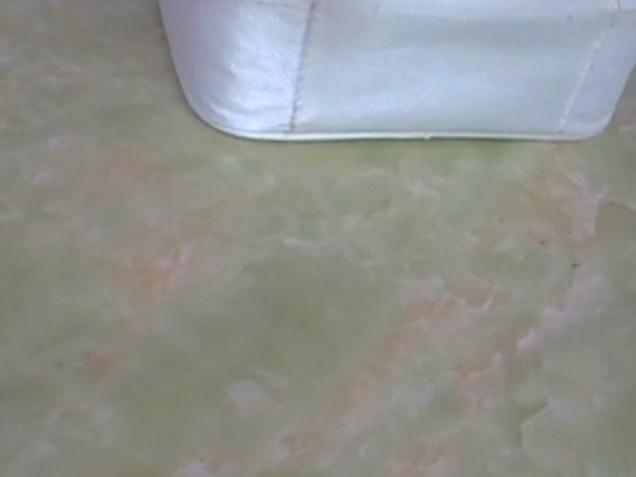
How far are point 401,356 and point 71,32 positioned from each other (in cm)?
27.5

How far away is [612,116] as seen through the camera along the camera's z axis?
0.495 metres

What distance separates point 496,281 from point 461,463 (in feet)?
0.333

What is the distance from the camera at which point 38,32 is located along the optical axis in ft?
1.491

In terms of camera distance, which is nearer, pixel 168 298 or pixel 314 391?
pixel 314 391

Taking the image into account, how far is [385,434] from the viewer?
294 millimetres

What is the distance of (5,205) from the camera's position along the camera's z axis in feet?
1.140

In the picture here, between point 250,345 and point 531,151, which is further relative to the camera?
point 531,151

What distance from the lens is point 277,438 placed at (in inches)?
11.20

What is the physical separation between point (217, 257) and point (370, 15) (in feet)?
0.433

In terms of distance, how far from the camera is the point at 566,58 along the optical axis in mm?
421

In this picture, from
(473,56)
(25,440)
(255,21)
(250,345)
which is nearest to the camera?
(25,440)

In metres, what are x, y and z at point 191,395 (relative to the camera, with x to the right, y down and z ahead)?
(-0.046, 0.057, 0.292)

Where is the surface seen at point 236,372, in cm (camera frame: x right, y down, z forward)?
(-3.1, 5.1, 30.2)

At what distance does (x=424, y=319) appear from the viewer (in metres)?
0.341

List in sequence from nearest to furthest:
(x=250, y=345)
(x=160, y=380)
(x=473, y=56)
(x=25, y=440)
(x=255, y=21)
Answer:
1. (x=25, y=440)
2. (x=160, y=380)
3. (x=250, y=345)
4. (x=255, y=21)
5. (x=473, y=56)

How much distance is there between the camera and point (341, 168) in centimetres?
40.9

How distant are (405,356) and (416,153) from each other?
0.140 metres

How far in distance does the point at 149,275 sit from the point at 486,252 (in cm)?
15.5

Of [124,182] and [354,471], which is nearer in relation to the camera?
[354,471]

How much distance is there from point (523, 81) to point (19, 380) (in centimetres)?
28.6

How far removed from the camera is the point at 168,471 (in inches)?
10.51

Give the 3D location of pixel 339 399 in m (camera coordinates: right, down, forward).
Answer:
(0.008, 0.061, 0.302)
